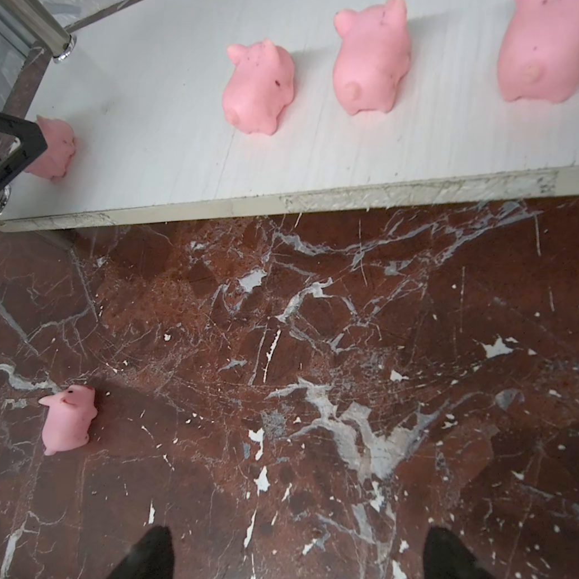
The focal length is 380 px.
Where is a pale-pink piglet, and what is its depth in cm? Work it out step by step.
Position in the image: (70, 415)
Endpoints: (65, 390), (72, 448)
Apparent span = √((72 − 65)² + (448 − 390)²) = 58 px
Physical span ≈ 4.0 cm
Depth = focal length × physical span ÷ apparent span = 380 × 4.0 ÷ 58 = 26.2 cm
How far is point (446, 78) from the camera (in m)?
0.17
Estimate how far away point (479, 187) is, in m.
0.15
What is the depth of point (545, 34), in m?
0.13
